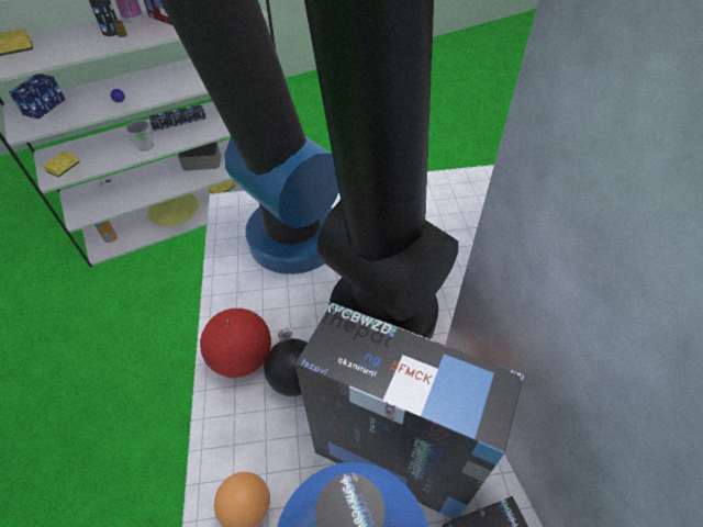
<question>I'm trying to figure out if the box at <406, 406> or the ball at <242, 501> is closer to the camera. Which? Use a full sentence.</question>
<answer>Comparing the box at <406, 406> with the ball at <242, 501>, the nearer to the camera is the box.</answer>
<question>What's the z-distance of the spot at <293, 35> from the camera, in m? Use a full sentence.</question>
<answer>The spot at <293, 35> sits 2.547 metres from the camera.</answer>
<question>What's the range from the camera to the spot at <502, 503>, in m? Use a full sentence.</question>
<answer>The spot at <502, 503> appears at a camera distance of 0.459 metres.</answer>
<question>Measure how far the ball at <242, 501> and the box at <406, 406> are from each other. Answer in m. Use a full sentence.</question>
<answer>The Euclidean distance from the ball at <242, 501> to the box at <406, 406> measures 0.213 metres.</answer>
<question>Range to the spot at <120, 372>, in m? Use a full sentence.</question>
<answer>The estimated depth of the spot at <120, 372> from the camera is 1.520 metres.</answer>
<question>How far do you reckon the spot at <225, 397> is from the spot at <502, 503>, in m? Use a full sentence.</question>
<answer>The spot at <225, 397> and the spot at <502, 503> are 0.324 metres apart.</answer>
